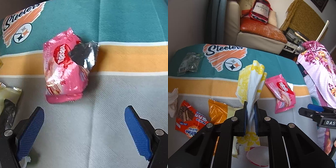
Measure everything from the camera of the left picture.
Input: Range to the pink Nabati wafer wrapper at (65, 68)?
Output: Close to 15.6 cm.
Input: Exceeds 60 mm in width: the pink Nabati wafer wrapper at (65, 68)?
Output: Yep
